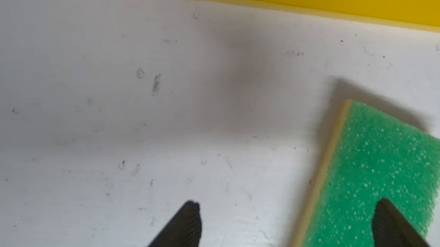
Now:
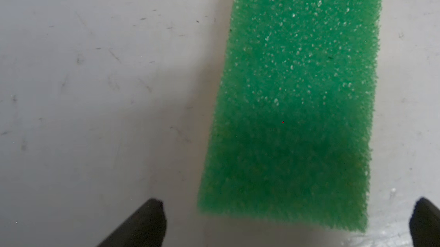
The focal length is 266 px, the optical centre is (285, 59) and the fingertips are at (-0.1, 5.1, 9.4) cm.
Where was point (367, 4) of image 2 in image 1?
[431, 183]
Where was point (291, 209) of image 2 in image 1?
out of view
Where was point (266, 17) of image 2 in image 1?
[356, 176]
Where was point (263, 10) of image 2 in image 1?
[355, 170]
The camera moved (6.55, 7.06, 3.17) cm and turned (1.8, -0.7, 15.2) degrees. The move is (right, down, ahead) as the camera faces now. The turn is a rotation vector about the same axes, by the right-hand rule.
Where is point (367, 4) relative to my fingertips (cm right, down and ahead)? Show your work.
Match in image 1: (431, 183)
Lens distortion: small, but non-square pixels can throw off triangulation
Estimated depth ≈ 12.4 cm
Right of the camera ≈ 3.8 cm
Down from the camera ≈ -2.4 cm
From the fingertips = (right, down, depth) − fingertips = (3.8, -2.4, 12.4) − (-0.1, 5.1, 9.4) = (3.9, -7.5, 3.0) cm
Between the fingers? no
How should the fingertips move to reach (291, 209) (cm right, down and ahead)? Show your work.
Match in image 1: out of view, so can't triangulate
Estimated depth ≈ 10.6 cm
Right of the camera ≈ 0.2 cm
Down from the camera ≈ 5.6 cm
From the fingertips = (right, down, depth) − fingertips = (0.2, 5.6, 10.6) − (-0.1, 5.1, 9.4) = (0.3, 0.5, 1.2) cm
Between the fingers? maybe
